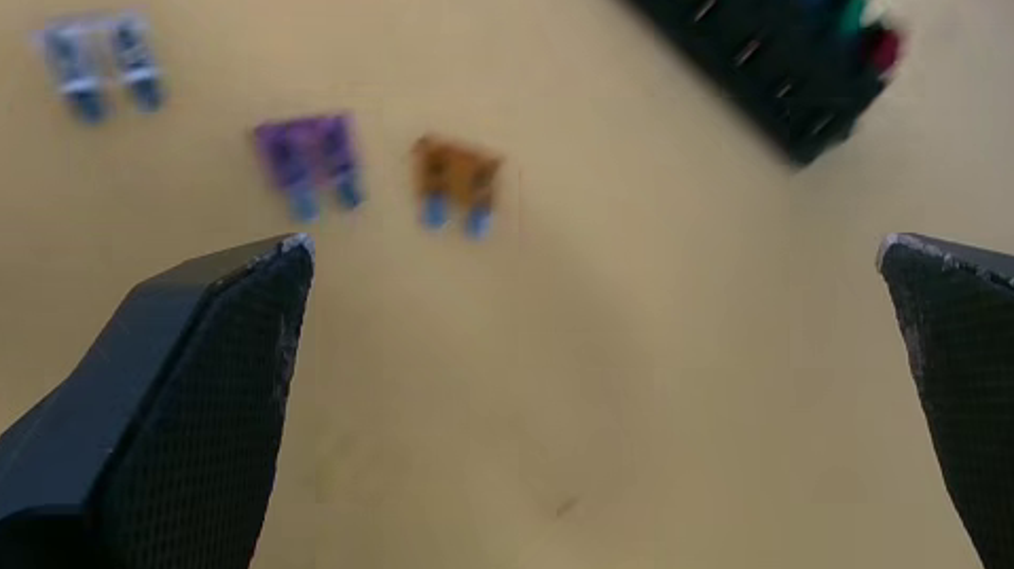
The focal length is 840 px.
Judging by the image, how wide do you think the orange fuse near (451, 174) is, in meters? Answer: ~0.018m
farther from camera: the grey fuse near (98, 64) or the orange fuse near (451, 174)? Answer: the orange fuse
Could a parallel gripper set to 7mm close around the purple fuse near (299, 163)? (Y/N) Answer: N
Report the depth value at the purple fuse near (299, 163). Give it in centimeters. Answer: ~16.0cm
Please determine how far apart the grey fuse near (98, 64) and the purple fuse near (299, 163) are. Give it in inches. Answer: ~1.6in
